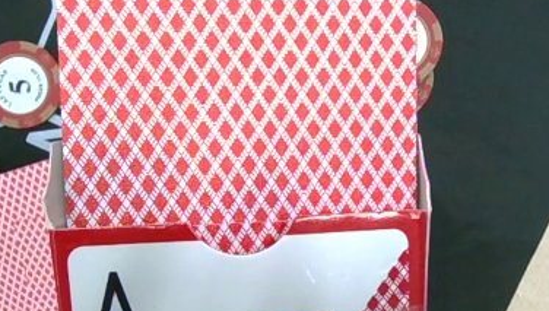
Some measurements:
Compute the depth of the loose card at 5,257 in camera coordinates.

It's about 285 mm away.

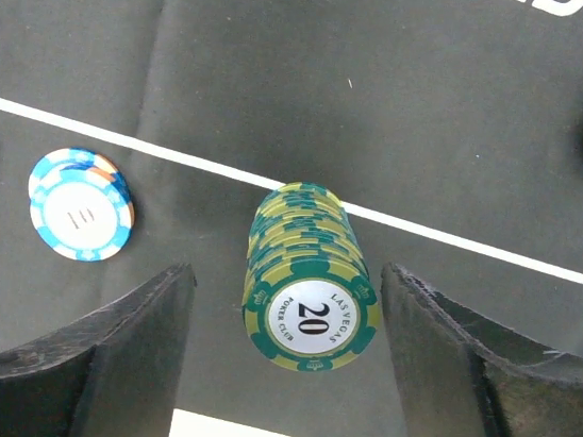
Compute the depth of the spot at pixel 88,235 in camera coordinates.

It's about 187 mm away.

